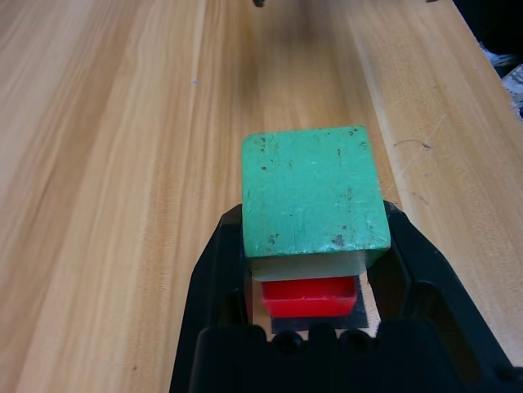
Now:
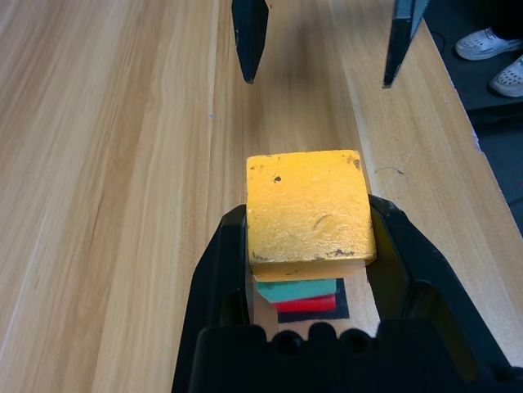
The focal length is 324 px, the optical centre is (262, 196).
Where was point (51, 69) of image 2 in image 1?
[9, 31]
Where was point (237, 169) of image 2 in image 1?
[223, 141]
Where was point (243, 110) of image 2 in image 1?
[234, 76]
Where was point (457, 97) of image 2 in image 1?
[489, 63]
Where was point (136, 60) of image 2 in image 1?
[110, 24]
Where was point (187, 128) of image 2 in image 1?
[165, 95]
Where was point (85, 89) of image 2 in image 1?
[47, 53]
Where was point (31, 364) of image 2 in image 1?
out of view
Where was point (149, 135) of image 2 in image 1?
[119, 102]
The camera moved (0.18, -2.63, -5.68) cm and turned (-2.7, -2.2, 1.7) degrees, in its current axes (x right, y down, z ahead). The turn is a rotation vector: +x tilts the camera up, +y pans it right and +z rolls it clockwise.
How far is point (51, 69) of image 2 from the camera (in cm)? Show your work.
In image 1: (9, 31)
Lens distortion: small
Without the rotation = (9, 31) rotated by (2.7, 2.2, -1.7) degrees = (18, 24)
Parallax in y = 24 - 69 = -45 px
Pixels from centre = 24 - 196 = -172 px
Depth = (focal length * move down - pixels from centre * move ahead) / parallax = (324 * (-2.63) - (-172) * (-5.68)) / (-45) = (-852.12 - 976.96) / (-45) = -1829.08 / (-45) = 40.6 cm
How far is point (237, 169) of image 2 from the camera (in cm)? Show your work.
In image 1: (223, 141)
Lens distortion: small
Without the rotation = (223, 141) rotated by (2.7, 2.2, -1.7) degrees = (233, 126)
Parallax in y = 126 - 169 = -43 px
Pixels from centre = 126 - 196 = -70 px
Depth = (focal length * move down - pixels from centre * move ahead) / parallax = (324 * (-2.63) - (-70) * (-5.68)) / (-43) = (-852.12 - 397.6) / (-43) = -1249.72 / (-43) = 29.1 cm
